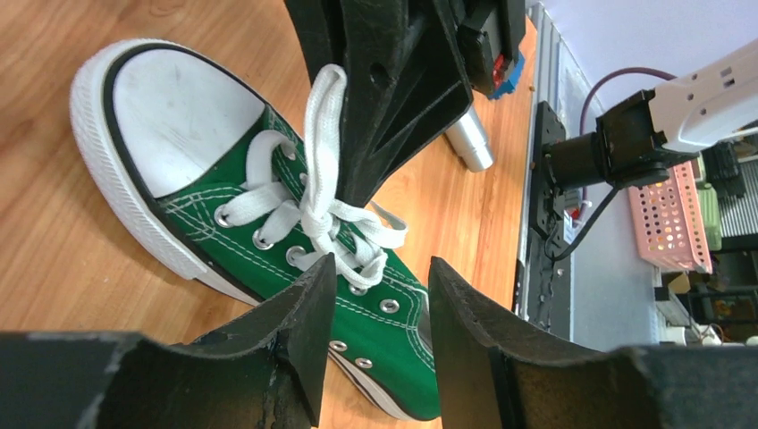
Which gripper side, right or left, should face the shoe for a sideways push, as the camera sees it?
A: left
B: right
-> A
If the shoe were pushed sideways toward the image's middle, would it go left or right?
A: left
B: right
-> B
